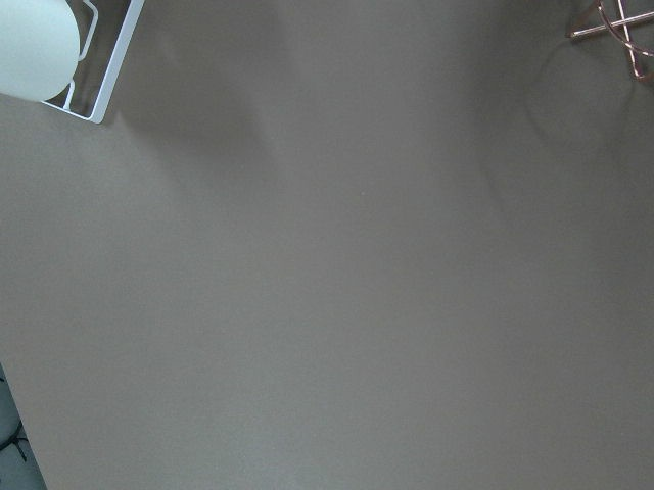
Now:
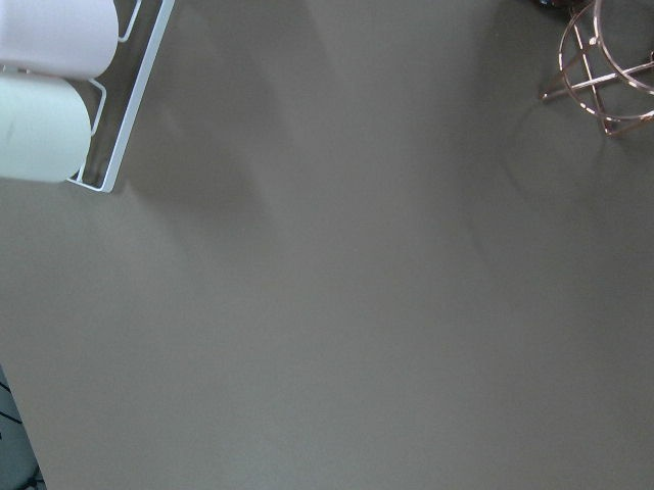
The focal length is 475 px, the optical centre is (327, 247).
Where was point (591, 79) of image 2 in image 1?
[623, 18]
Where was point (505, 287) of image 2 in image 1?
[518, 238]
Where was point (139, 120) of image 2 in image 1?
[133, 46]
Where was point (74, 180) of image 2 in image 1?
[60, 107]
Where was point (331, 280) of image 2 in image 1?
[334, 225]
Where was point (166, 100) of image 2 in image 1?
[163, 24]
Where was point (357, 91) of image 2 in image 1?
[371, 21]
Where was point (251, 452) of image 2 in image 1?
[243, 403]
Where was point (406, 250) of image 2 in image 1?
[415, 196]
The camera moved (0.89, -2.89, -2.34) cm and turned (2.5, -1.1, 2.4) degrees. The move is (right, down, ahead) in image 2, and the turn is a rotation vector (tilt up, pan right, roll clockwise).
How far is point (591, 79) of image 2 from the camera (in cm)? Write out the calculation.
In image 1: (623, 18)
Lens distortion: small
With the camera's turn undone = (623, 18) rotated by (-2.5, 1.1, -2.4) degrees = (620, 28)
Parallax in y = 28 − 79 = -51 px
Pixels from centre = 28 − 247 = -219 px
Depth = (focal length × move down − pixels from centre × move ahead) / parallax = (475 × (-2.89) − (-219) × (-2.34)) / (-51) = (-1372.75 − 512.46) / (-51) = -1885.21 / (-51) = 37.0 cm
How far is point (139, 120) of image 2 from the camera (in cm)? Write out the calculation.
In image 1: (133, 46)
Lens distortion: small
With the camera's turn undone = (133, 46) rotated by (-2.5, 1.1, -2.4) degrees = (139, 79)
Parallax in y = 79 − 120 = -41 px
Pixels from centre = 79 − 247 = -168 px
Depth = (focal length × move down − pixels from centre × move ahead) / parallax = (475 × (-2.89) − (-168) × (-2.34)) / (-41) = (-1372.75 − 393.12) / (-41) = -1765.87 / (-41) = 43.1 cm
